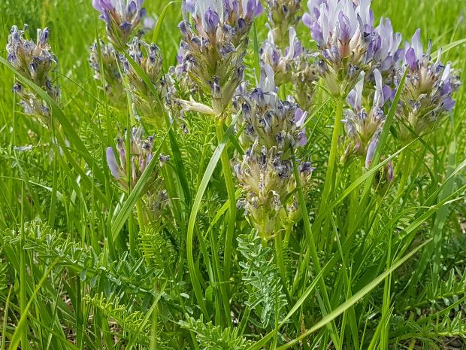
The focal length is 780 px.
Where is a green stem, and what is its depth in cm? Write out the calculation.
Pixel: (231, 214)
Edge pixels: (219, 120), (229, 318)
Size in the image = sqrt((229 - 219)**2 + (318 - 120)**2) = 198 px
Actual size ~ 9.0 cm
Distance = focal length * actual size / size in the image = 780 * 9.0 / 198 = 35.5 cm
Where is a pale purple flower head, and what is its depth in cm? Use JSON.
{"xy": [350, 30], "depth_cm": 35.3}
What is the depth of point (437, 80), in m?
0.38
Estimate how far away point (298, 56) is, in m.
0.41
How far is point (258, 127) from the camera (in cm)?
34.2
